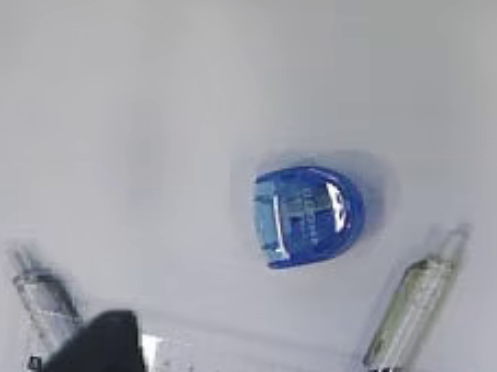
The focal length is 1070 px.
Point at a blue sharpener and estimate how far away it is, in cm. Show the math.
Pixel: (309, 208)
Opposite edges: (255, 225), (362, 201)
Size in pixels = sqrt((362 - 255)^2 + (225 - 201)^2) = 110 px
Real size ≈ 4.1 cm
Distance from the camera = focal length * real size / size in pixels = 1070 * 4.1 / 110 = 39.9 cm
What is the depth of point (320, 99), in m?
0.420
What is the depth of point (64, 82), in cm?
43.5
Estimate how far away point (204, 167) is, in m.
0.423
